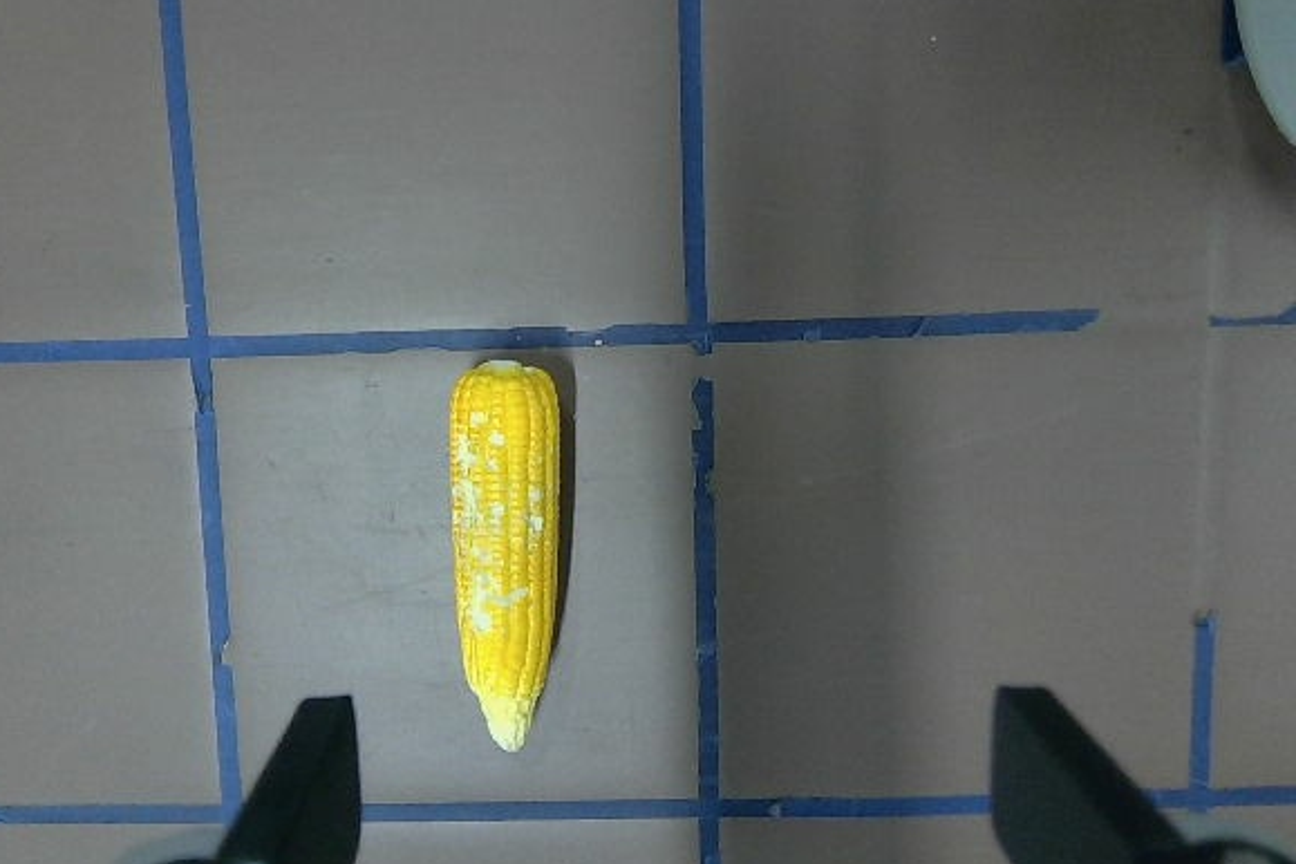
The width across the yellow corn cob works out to 4.5 centimeters.
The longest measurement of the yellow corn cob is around 18.4 centimeters.
